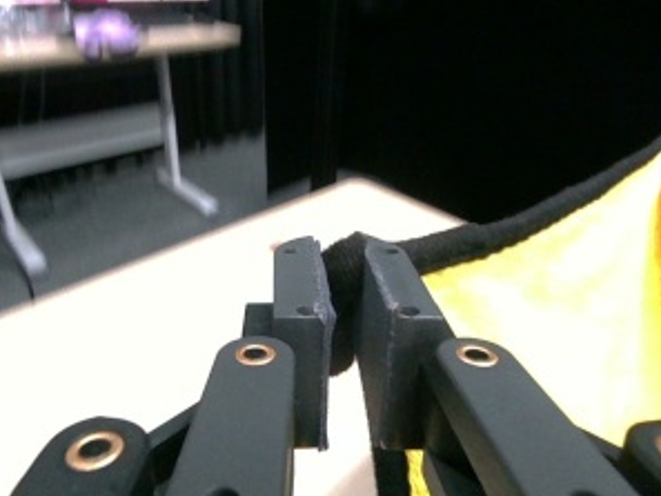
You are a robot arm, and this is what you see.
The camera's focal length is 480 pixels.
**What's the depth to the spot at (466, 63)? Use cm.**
133.4 centimeters from the camera.

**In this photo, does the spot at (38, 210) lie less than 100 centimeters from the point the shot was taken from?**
no

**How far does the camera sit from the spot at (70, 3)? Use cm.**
Around 164.7 centimeters.

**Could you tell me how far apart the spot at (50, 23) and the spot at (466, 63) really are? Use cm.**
I'd say 135.0 centimeters.

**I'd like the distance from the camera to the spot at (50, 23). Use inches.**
Close to 60.8 inches.

